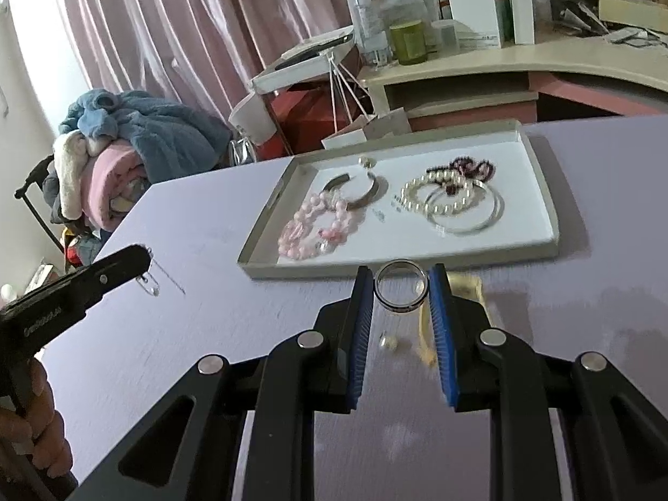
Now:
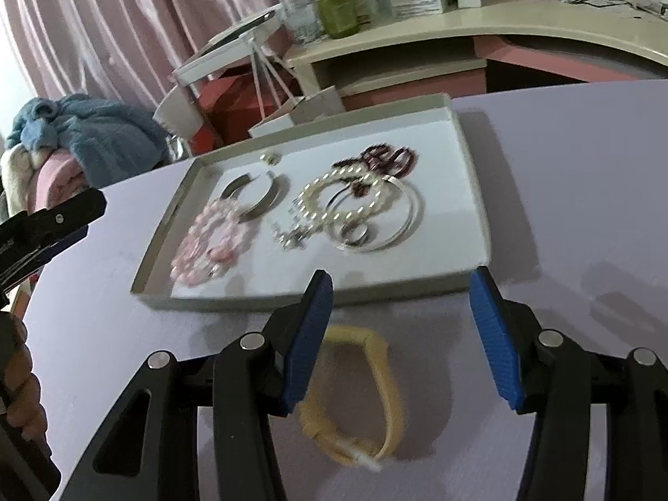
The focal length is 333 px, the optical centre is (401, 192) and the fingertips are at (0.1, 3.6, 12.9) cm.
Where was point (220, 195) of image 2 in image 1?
[322, 189]
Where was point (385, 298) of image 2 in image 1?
[479, 265]
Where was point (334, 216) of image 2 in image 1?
[434, 208]
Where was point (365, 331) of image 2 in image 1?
[477, 279]
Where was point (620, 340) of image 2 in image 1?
[655, 317]
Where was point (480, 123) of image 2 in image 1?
[542, 145]
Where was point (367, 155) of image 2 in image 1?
[456, 164]
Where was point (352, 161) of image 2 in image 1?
[443, 168]
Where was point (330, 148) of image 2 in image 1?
[421, 158]
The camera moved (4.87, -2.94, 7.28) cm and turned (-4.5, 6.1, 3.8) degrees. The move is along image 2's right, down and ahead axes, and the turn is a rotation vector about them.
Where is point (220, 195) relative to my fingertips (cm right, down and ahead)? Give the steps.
Same point in image 1: (322, 189)
Lens distortion: too large to triangulate
Depth by eye ≈ 30.5 cm
Right of the camera ≈ -18.5 cm
Down from the camera ≈ 0.3 cm
From the fingertips = (right, down, depth) − fingertips = (-18.5, 0.3, 30.5) − (0.1, 3.6, 12.9) = (-18.6, -3.3, 17.6) cm
Is that point where the fingertips would close? no
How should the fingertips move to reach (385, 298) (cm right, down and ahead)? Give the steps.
Same point in image 1: (479, 265)
Lens distortion: small
Corrected for the turn = (479, 265) rotated by (4.5, -6.1, -3.8) degrees = (445, 233)
Parallax in y = 233 − 298 = -65 px
Pixels from centre = 233 − 192 = 41 px
Depth = (focal length × move down − pixels from centre × move ahead) / parallax = (333 × (-2.94) − 41 × 7.28) / (-65) = (-979.02 − 298.48) / (-65) = -1277.5 / (-65) = 19.7 cm
Right of the camera ≈ -1.0 cm
Down from the camera ≈ 6.5 cm
From the fingertips = (right, down, depth) − fingertips = (-1.0, 6.5, 19.7) − (0.1, 3.6, 12.9) = (-1.1, 2.9, 6.8) cm
Is that point where the fingertips would close? no
